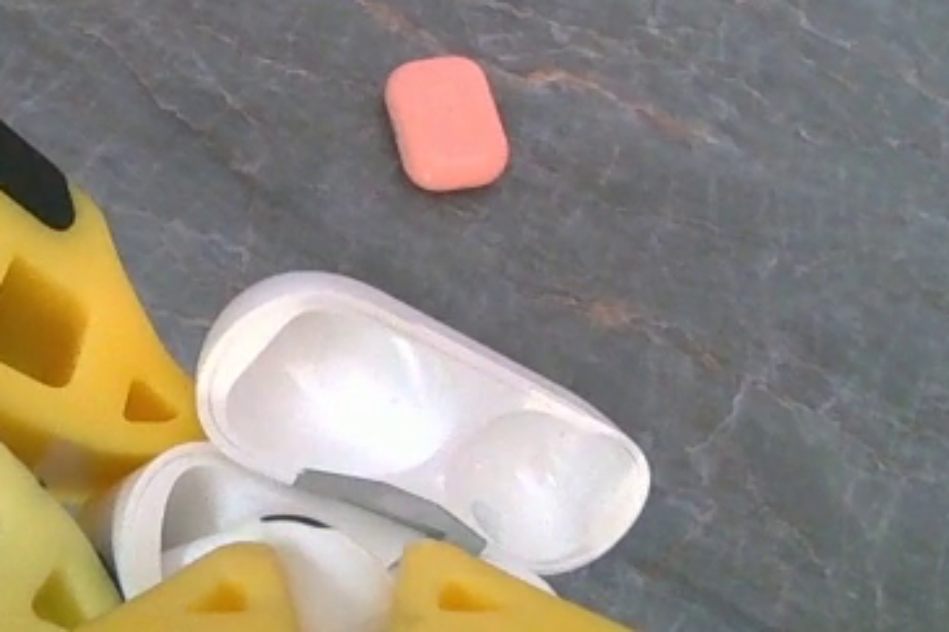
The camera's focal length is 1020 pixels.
To place the open case at pixel <185, 513> at the small closed coral-pink rounded case at pixel <448, 123>, the robot would have to move it horizontally to the right in the image.
In this shot, the vertical image direction of the small closed coral-pink rounded case at pixel <448, 123> with respect to the open case at pixel <185, 513> is up.
Against the open case at pixel <185, 513>, in depth from the camera, the small closed coral-pink rounded case at pixel <448, 123> is farther.
